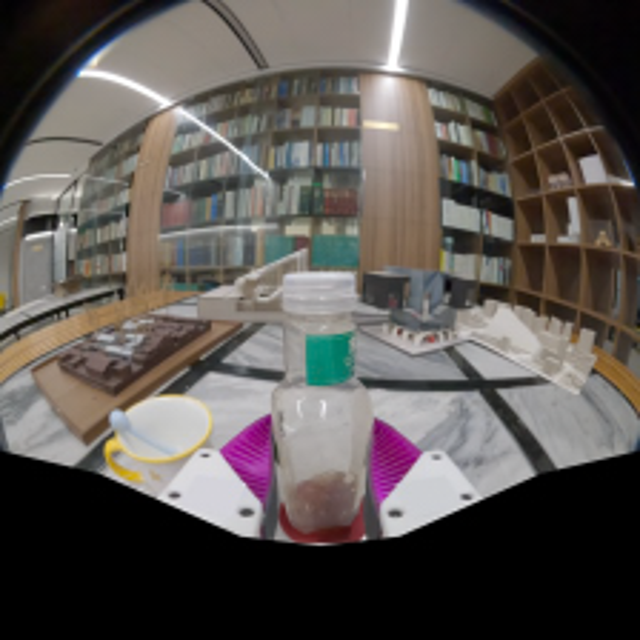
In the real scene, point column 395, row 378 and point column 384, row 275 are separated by 305 millimetres, point to point.
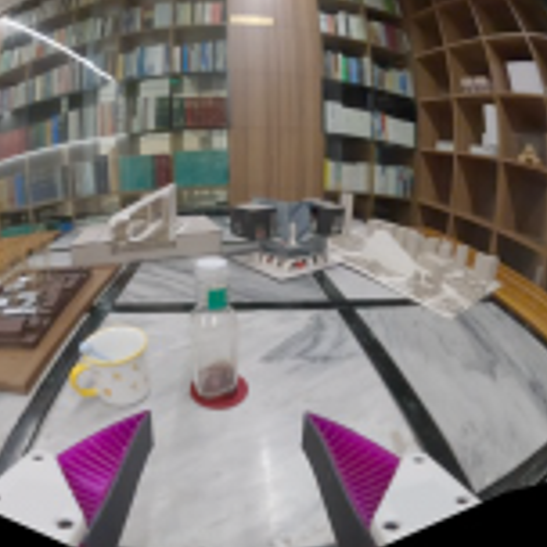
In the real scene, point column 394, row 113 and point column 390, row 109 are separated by 51 millimetres, point to point.
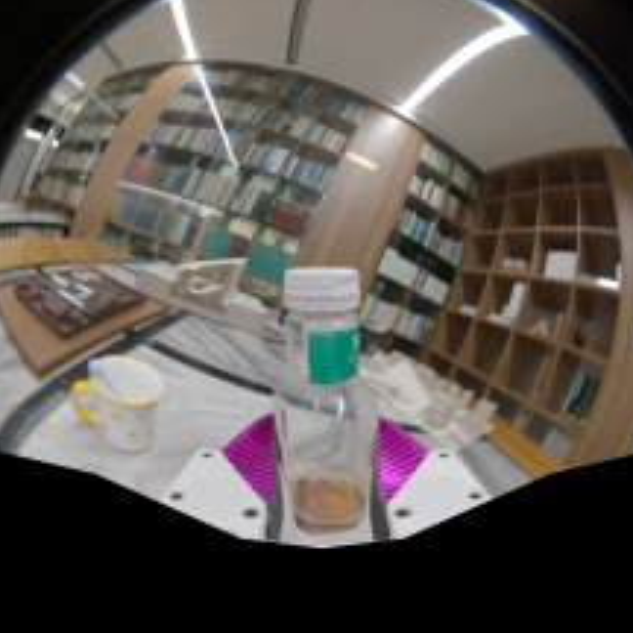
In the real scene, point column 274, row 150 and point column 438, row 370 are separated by 2973 millimetres, point to point.
